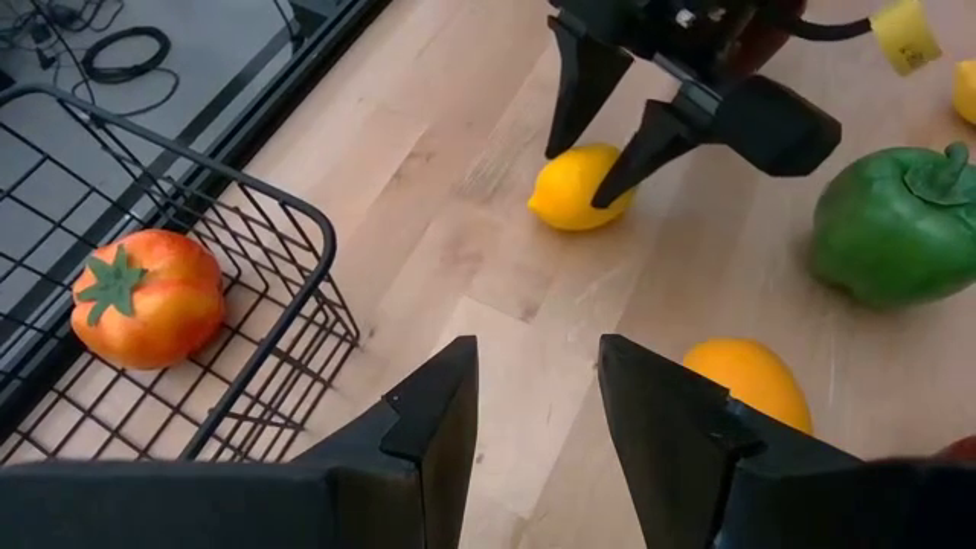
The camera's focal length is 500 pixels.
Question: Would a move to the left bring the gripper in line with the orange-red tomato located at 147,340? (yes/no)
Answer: yes

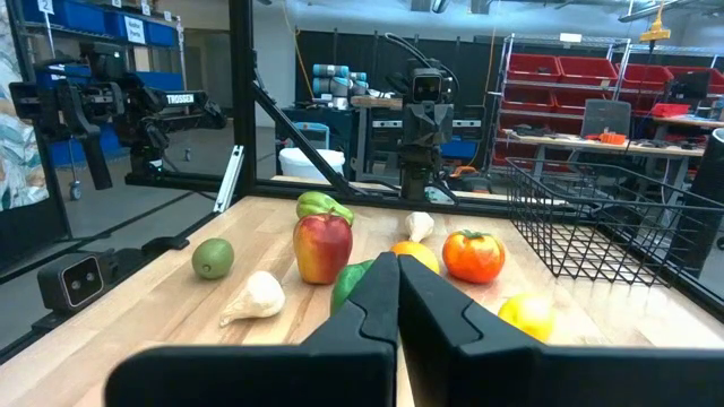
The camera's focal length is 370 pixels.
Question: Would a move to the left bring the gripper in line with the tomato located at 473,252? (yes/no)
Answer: no

